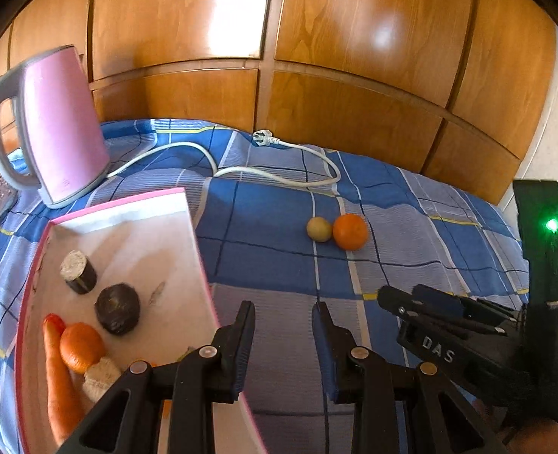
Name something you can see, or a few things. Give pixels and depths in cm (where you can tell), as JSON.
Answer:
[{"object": "pink-rimmed white cardboard box", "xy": [171, 247], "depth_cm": 21.1}, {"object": "blue checked cloth", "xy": [269, 225], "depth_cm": 25.8}, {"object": "small yellowish round fruit", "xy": [319, 228], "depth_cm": 24.5}, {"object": "round orange tangerine", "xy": [350, 231], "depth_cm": 23.3}, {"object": "long orange carrot", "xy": [59, 384]}]

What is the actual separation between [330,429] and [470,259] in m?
0.321

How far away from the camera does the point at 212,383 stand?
6.3 centimetres

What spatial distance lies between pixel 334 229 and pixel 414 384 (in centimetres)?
19.3

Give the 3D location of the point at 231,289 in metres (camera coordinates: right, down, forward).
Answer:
(-0.041, 0.053, 0.194)

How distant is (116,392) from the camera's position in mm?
47

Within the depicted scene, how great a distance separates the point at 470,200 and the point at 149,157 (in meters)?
0.678

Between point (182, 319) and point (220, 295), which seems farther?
point (220, 295)

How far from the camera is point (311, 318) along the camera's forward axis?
0.182 metres

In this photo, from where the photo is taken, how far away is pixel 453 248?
28.0 cm

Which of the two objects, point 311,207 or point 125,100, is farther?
point 125,100

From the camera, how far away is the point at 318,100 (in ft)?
1.250

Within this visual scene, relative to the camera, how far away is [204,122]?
0.397 meters

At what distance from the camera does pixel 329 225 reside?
24.8 centimetres

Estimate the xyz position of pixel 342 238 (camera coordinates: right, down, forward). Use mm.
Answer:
(66, 11, 236)

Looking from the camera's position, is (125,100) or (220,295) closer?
(220,295)

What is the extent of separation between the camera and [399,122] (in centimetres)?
39.5

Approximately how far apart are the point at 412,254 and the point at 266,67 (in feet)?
1.244
